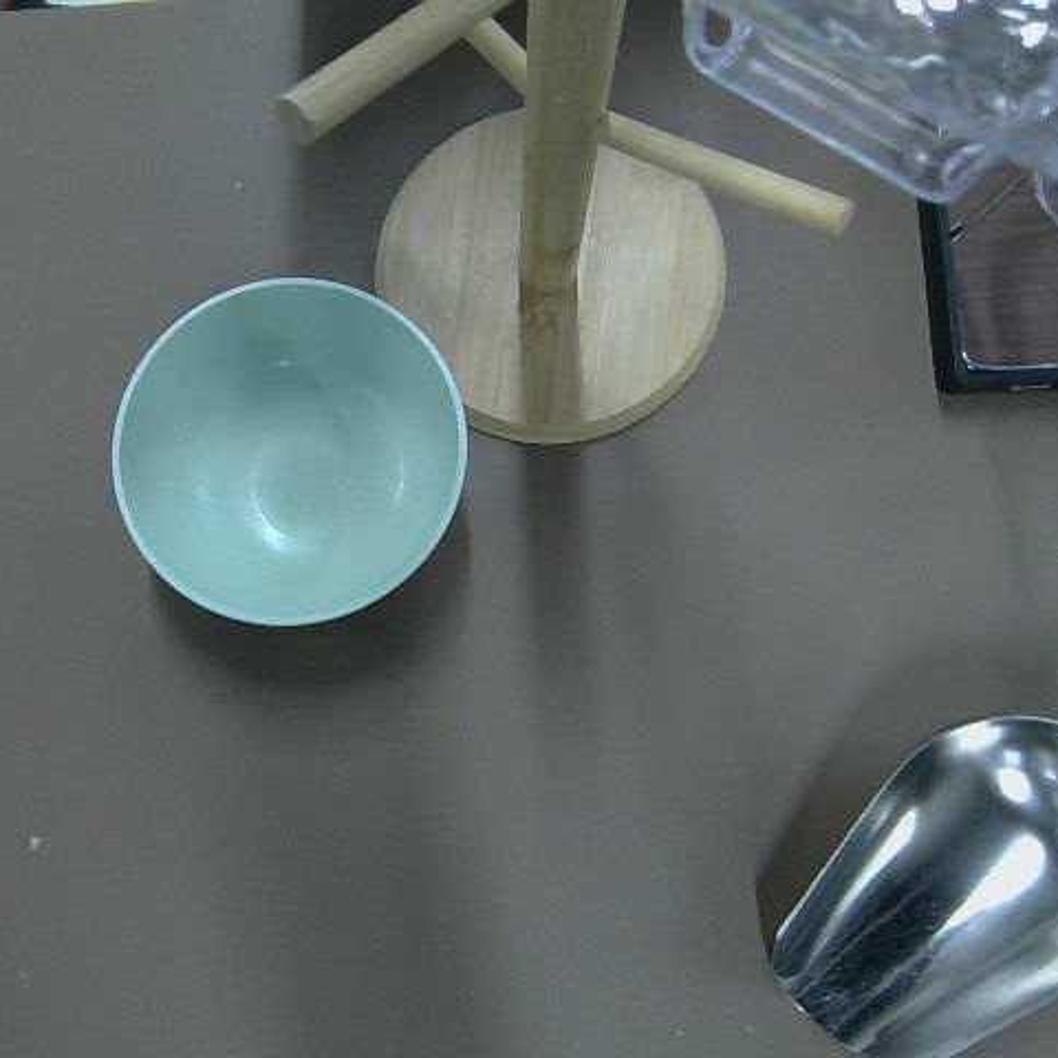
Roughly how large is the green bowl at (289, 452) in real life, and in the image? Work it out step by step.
Real span ≈ 13.5 cm
Opposite edges: (113, 451), (466, 451)
Span in the image = 466 − 113 = 353 px
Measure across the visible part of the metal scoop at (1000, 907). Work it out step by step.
Real span ≈ 10.0 cm
Opposite edges: (912, 756), (1052, 995)
Span in the image = √((1052 − 912)² + (995 − 756)²) = 277 px
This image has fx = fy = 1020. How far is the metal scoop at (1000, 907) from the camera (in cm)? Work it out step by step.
Depth = focal length × real span ÷ span in the image = 1020 × 10.0 ÷ 277 = 36.8 cm
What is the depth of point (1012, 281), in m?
0.437
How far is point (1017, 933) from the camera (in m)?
0.379
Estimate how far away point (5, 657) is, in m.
0.439
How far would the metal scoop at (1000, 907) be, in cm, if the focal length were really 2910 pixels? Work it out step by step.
Depth = focal length × real span ÷ span in the image = 2910 × 10.0 ÷ 277 = 105.1 cm
